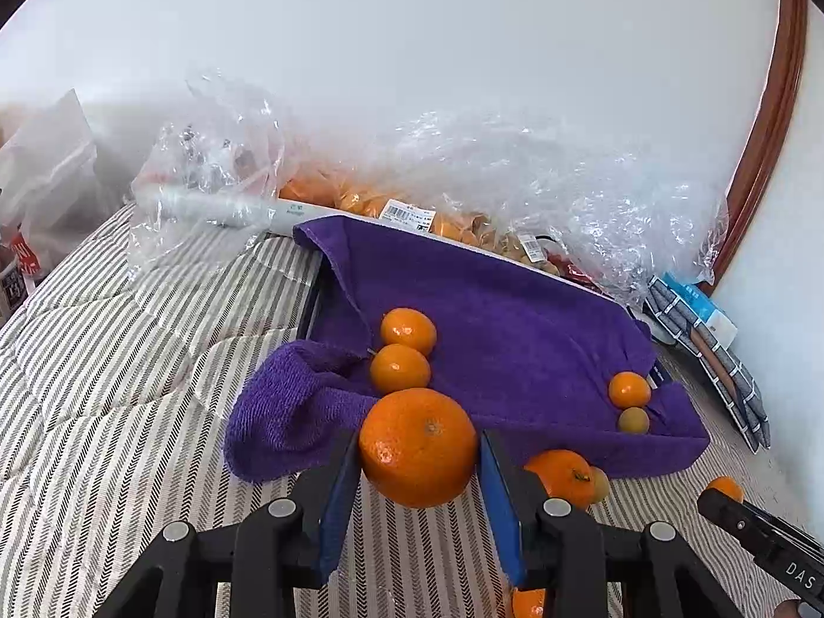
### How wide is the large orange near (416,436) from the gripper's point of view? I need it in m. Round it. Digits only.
0.04

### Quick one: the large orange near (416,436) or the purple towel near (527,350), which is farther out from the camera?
purple towel

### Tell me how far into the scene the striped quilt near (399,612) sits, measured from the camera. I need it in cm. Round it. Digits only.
12

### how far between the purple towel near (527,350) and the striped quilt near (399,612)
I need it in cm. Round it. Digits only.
22

